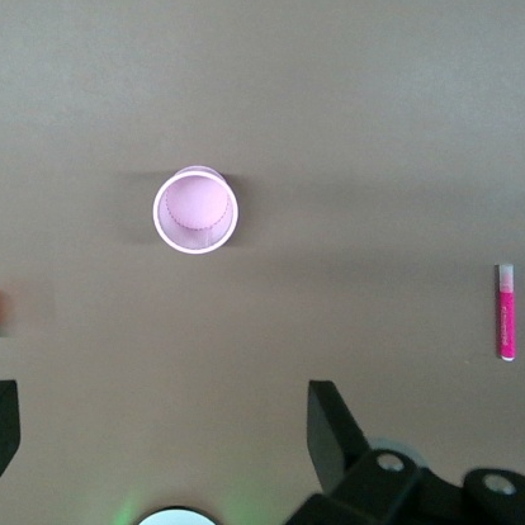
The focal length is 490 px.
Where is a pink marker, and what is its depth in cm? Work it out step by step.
Position in the image: (507, 270)
Edge pixels: (507, 264), (507, 360)
Size in pixels = 360 - 264 = 96 px
True size: about 13.1 cm
Depth = focal length * true size / size in pixels = 490 * 13.1 / 96 = 66.9 cm
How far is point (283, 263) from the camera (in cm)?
63.3
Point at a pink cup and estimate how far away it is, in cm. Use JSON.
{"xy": [194, 204], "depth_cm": 61.0}
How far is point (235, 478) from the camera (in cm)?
70.0
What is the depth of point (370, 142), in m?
0.599
